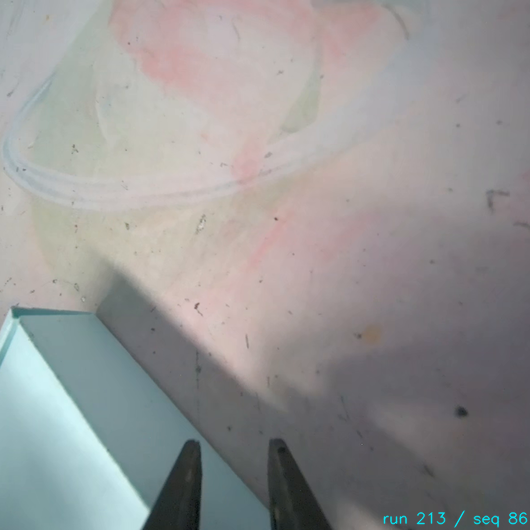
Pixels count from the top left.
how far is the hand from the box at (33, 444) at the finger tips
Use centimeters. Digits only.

8.2

